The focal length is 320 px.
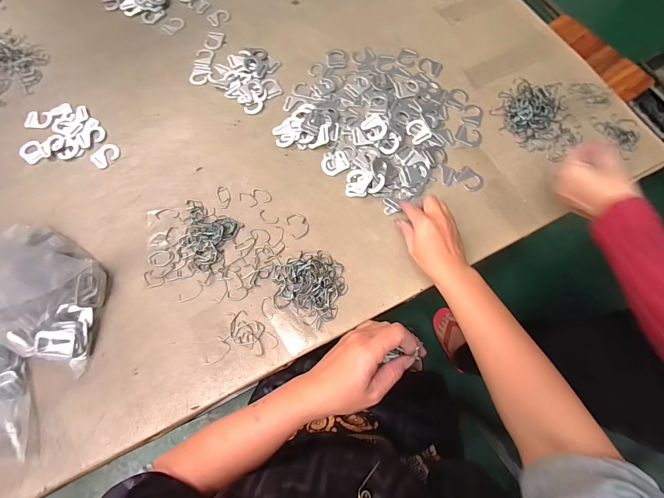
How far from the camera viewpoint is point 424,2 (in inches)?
25.77

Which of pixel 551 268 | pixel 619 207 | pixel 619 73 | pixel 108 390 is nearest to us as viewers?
pixel 619 207

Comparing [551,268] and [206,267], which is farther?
[551,268]

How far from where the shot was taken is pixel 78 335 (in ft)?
1.45

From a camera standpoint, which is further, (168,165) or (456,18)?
(456,18)

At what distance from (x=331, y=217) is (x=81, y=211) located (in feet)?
1.36

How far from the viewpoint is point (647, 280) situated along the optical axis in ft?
1.05

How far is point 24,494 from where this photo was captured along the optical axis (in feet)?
1.33

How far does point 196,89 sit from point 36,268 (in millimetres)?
396

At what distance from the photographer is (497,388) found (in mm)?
350

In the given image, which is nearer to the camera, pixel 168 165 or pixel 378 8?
pixel 168 165

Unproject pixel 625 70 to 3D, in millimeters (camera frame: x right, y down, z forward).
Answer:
(725, -441, 776)

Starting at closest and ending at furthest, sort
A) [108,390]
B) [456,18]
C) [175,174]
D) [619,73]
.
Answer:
1. [108,390]
2. [175,174]
3. [456,18]
4. [619,73]

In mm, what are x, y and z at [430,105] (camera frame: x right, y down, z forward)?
(177, -259, 568)

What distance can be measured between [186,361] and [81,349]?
144 millimetres

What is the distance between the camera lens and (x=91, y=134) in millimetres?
576

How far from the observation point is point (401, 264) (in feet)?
1.58

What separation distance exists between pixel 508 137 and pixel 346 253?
1.158 feet

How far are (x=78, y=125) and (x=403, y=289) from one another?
645mm

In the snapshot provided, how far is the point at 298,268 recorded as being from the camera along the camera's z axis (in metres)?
0.48

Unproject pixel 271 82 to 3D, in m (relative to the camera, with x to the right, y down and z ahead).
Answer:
(-0.114, -0.315, 0.599)

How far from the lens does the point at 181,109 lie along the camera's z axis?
585mm

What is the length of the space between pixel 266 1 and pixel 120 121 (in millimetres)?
392
